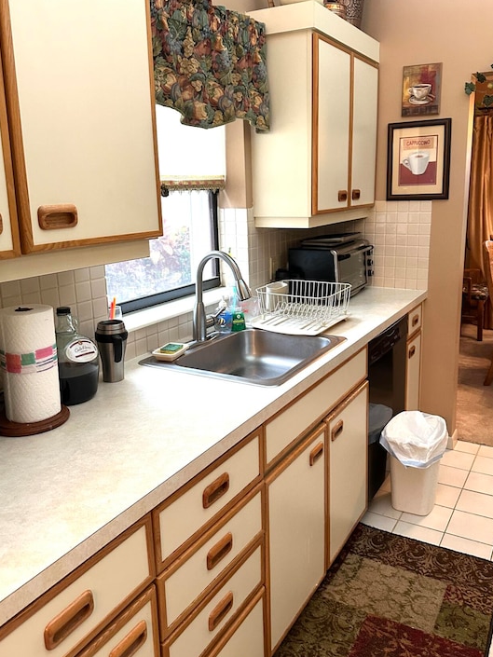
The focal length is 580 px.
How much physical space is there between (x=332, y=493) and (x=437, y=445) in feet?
2.05

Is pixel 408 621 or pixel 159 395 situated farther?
pixel 408 621

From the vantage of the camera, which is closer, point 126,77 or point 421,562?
point 126,77

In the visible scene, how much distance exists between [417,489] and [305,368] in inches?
42.4

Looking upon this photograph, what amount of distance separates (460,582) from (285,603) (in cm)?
77

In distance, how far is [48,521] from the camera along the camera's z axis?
1.06 meters

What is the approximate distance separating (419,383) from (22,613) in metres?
2.70

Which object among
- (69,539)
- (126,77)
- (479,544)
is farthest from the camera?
(479,544)

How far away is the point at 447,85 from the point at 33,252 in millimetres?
2450

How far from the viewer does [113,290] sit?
210 centimetres

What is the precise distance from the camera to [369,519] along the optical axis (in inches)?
102

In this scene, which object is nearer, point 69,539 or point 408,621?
point 69,539

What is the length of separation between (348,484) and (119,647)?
131 centimetres

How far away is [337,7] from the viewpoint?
2577 mm

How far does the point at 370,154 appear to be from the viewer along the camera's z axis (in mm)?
2995

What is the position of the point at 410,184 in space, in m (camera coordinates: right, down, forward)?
(0.88, -0.77, 3.05)

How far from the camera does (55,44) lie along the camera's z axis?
1216 mm

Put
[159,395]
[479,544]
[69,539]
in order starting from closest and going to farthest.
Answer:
1. [69,539]
2. [159,395]
3. [479,544]

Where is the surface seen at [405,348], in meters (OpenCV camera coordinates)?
(0.80, 0.10, 2.87)

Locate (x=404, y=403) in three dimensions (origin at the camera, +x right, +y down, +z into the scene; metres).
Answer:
(0.82, 0.39, 2.99)

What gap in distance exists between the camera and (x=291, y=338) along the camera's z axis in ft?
7.36

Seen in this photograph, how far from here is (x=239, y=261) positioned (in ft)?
8.65

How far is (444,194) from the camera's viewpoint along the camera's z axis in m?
2.98
